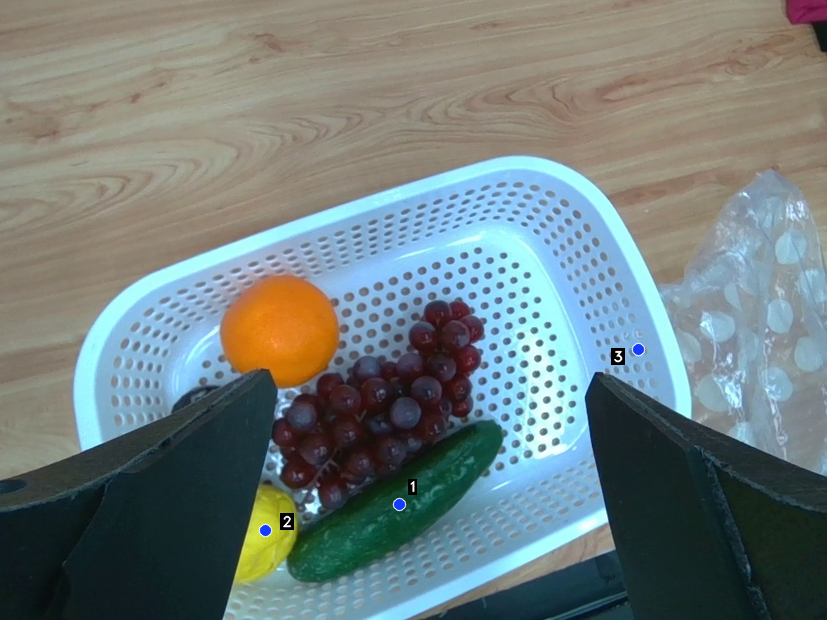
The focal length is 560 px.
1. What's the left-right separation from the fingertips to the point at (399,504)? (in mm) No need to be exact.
22 mm left
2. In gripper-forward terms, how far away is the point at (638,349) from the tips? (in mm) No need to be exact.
150 mm
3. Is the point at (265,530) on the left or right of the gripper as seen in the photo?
left
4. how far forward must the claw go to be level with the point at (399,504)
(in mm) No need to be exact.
60 mm
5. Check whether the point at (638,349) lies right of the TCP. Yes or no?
yes
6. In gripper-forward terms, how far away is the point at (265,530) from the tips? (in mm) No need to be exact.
37 mm
